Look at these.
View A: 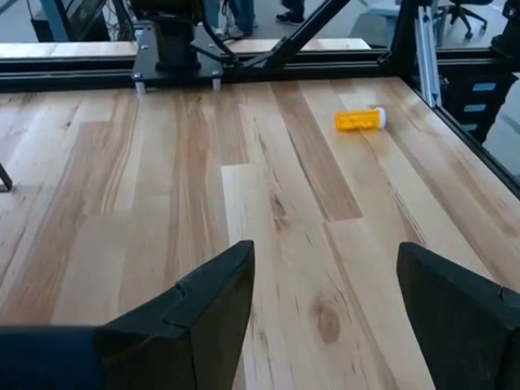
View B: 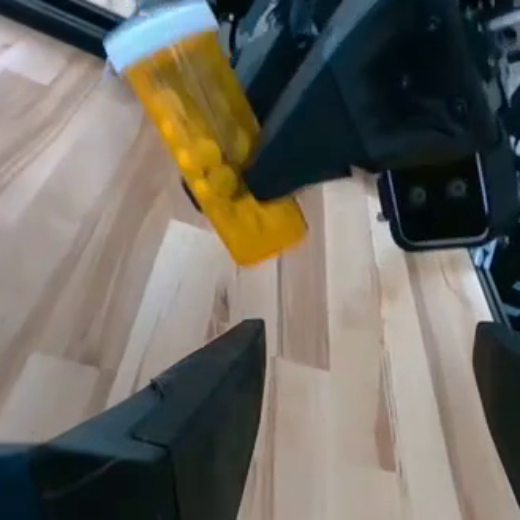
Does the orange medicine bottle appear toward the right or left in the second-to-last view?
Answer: right
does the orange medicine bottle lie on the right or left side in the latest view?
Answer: left
